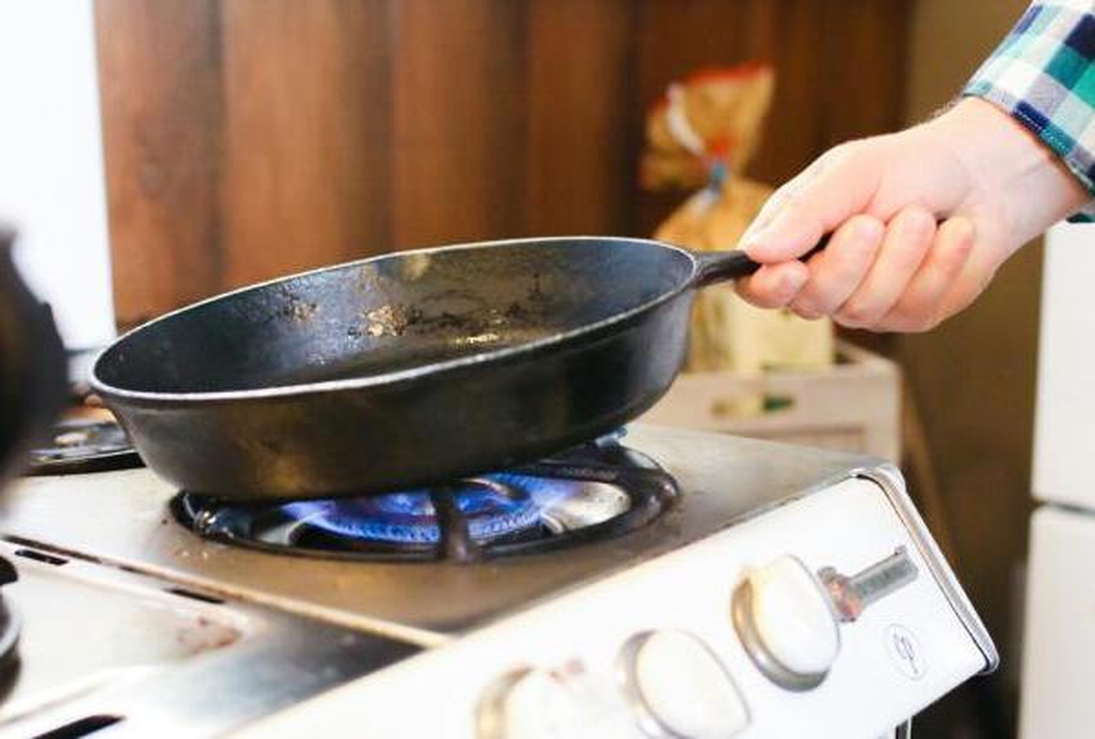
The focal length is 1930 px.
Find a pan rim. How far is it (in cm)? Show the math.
Location: (402, 373)
Endpoints: (90, 384), (698, 269)
Span in pixels = sqrt((698 - 90)**2 + (384 - 269)**2) = 619 px
True span ~ 24.7 cm
Distance = focal length * true span / span in pixels = 1930 * 24.7 / 619 = 77.0 cm
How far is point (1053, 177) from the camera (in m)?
1.00
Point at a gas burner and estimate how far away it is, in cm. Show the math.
Location: (457, 513)
Endpoints: (190, 528), (676, 491)
Span in pixels = sqrt((676 - 190)**2 + (528 - 491)**2) = 487 px
True span ~ 21.1 cm
Distance = focal length * true span / span in pixels = 1930 * 21.1 / 487 = 83.6 cm
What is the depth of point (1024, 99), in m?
0.99
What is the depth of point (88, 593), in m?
0.77
